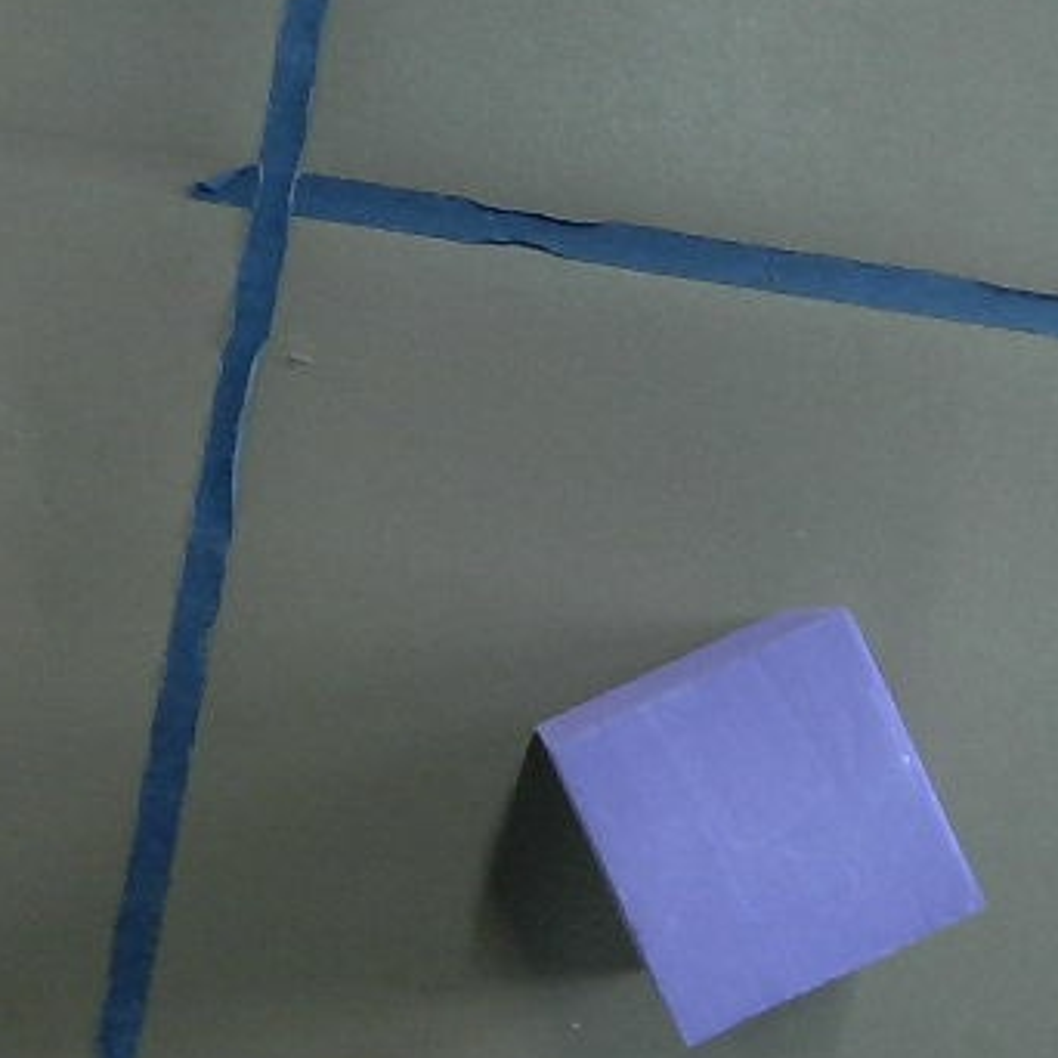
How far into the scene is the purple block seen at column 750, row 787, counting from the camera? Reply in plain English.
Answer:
From the viewpoint of this photo, the purple block seen at column 750, row 787 is 25.8 cm away.
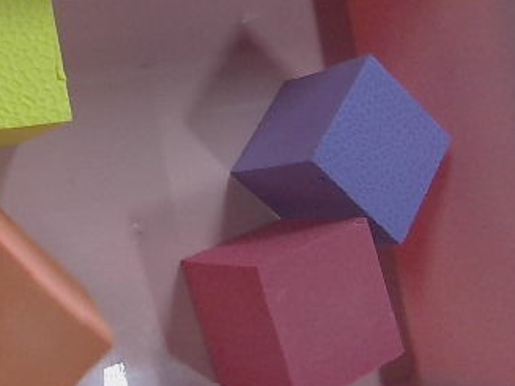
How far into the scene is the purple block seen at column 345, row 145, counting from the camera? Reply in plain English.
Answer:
From the viewpoint of this photo, the purple block seen at column 345, row 145 is 31.1 cm away.
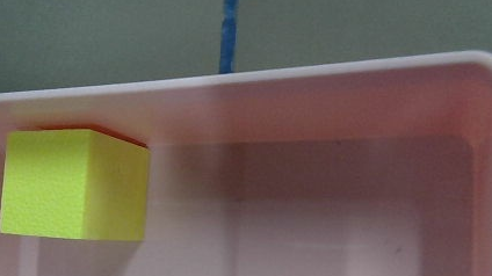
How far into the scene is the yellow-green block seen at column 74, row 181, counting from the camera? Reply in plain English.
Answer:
From the viewpoint of this photo, the yellow-green block seen at column 74, row 181 is 29.9 cm away.
